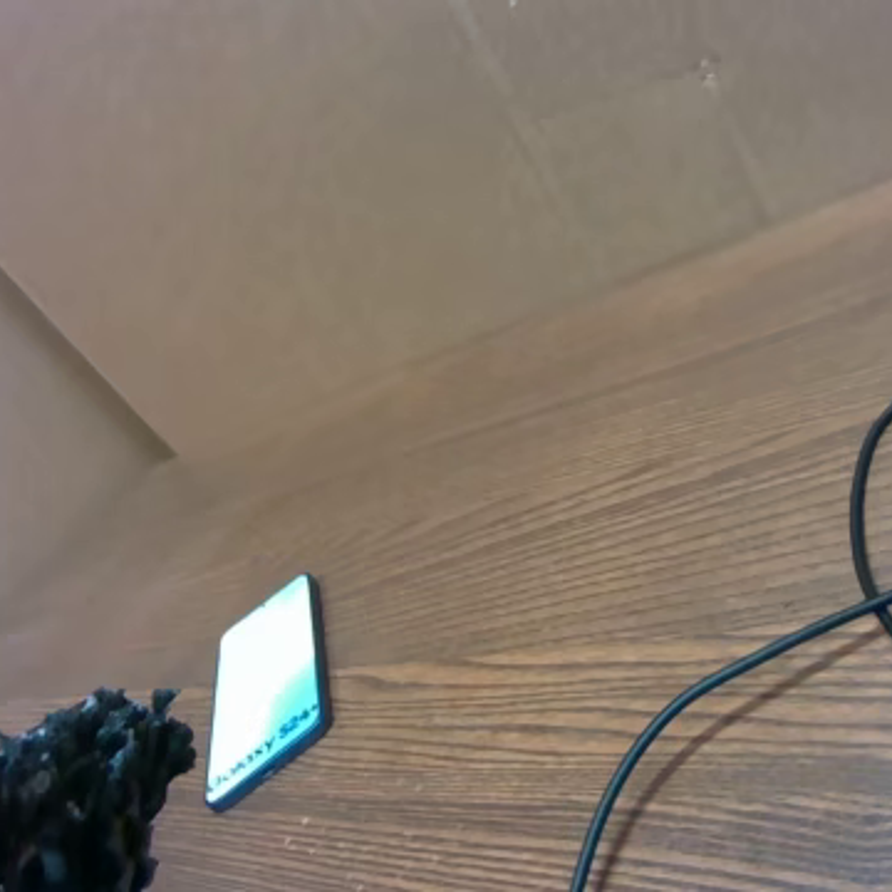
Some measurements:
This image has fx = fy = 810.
Does the phone at (273, 702) lie on the left-hand or right-hand side of the gripper?
Options: left | right
left
How far should the end effector advance along its axis to be level with the phone at (273, 702)?
Options: 12.6 cm | 26.8 cm
26.8 cm
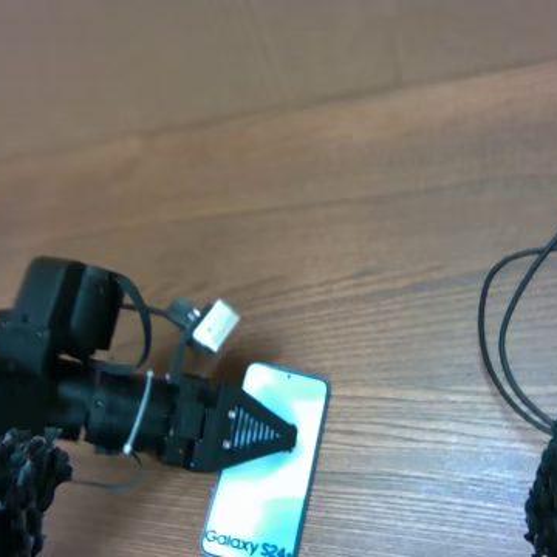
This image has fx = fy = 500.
Does the phone at (252, 526) lie on the left-hand or right-hand side of the gripper?
Options: left | right
left
How far should the end effector advance along its axis to be level with the phone at (252, 526)?
Options: 43.1 cm | 21.4 cm
21.4 cm
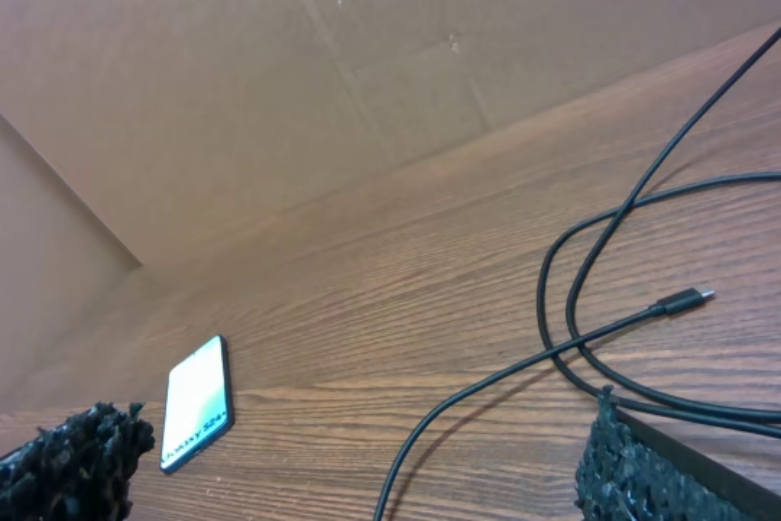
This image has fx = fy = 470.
Does the phone at (200, 410) lie on the left-hand or right-hand side of the gripper?
Options: left | right
left
How far should the end effector advance along its axis to be level with the phone at (200, 410)?
Options: 51.2 cm | 26.8 cm
26.8 cm
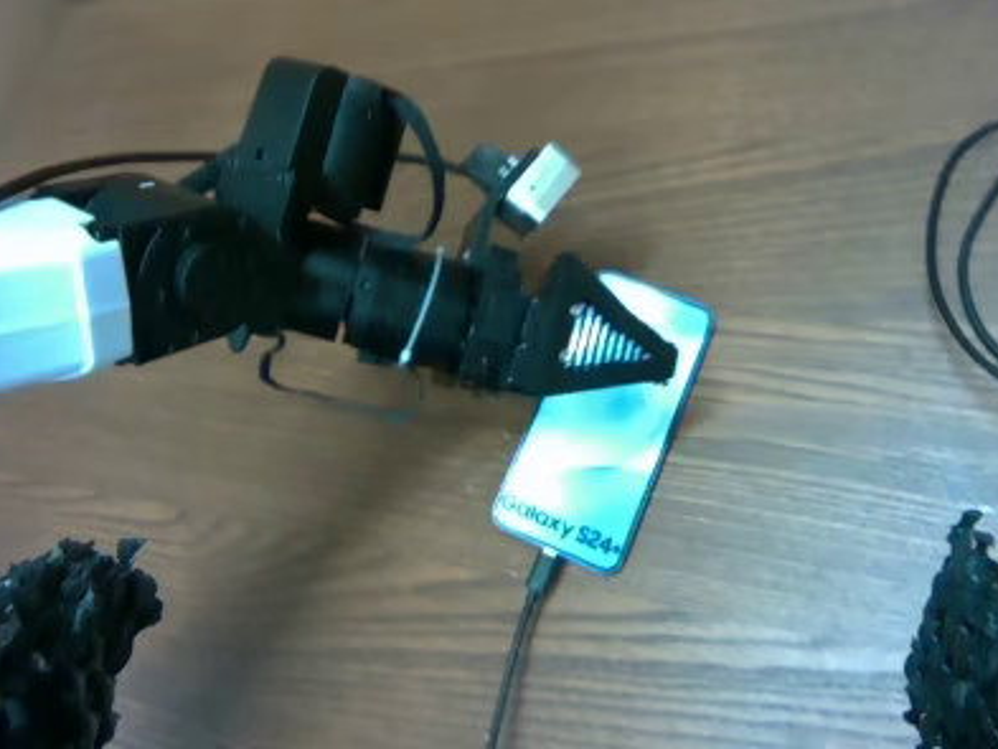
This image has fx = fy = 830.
Does the phone at (582, 473) lie on the left-hand or right-hand side of the gripper?
Options: right | left
right
How far should the end effector advance along its axis to be level with the phone at (582, 473)?
Options: 54.1 cm | 30.5 cm
30.5 cm
